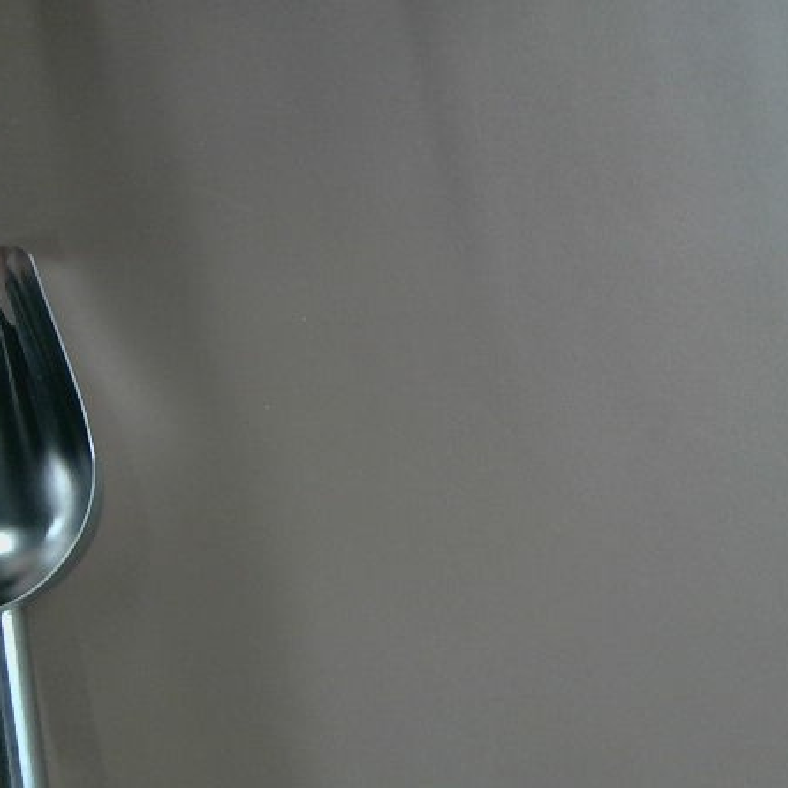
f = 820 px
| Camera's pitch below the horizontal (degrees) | 89 |
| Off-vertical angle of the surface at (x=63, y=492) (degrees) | 66 |
